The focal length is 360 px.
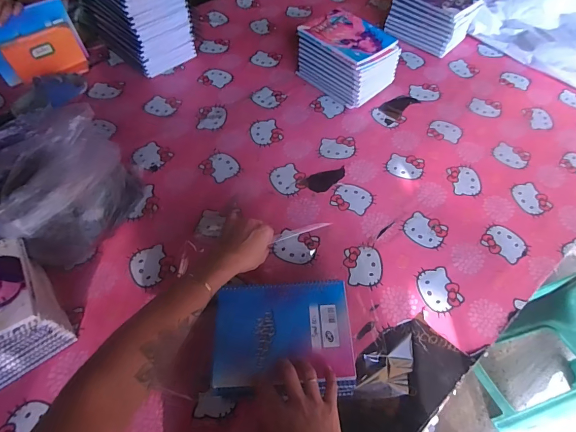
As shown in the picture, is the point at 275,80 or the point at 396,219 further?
the point at 275,80

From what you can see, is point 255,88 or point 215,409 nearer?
point 215,409

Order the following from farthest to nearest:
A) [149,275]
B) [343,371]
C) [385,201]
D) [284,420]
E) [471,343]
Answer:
[385,201] > [149,275] > [471,343] > [343,371] > [284,420]

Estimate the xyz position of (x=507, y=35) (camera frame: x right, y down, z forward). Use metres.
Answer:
(0.681, -0.557, 1.072)

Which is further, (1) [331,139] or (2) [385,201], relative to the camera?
(1) [331,139]

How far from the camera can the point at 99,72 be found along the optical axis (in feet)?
3.27

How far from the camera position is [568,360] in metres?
1.37

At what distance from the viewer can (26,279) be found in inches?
20.33

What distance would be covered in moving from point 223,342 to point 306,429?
0.560 ft

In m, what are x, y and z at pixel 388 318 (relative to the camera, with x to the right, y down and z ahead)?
(0.174, 0.176, 0.598)

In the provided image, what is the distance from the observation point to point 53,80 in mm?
912

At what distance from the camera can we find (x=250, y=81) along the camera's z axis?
3.208ft

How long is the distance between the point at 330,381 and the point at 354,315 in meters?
0.16

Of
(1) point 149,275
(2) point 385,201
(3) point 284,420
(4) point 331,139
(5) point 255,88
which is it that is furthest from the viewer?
(5) point 255,88

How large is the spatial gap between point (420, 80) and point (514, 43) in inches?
13.63

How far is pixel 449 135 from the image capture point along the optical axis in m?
0.86

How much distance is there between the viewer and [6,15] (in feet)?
2.87

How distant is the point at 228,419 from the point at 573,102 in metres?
1.12

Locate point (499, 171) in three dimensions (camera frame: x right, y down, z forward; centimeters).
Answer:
(48.2, -10.0, 78.4)

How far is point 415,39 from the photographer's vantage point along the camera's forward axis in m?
1.04

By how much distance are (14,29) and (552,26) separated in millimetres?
1546

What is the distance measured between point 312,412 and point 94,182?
522 millimetres

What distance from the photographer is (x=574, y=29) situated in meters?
1.11
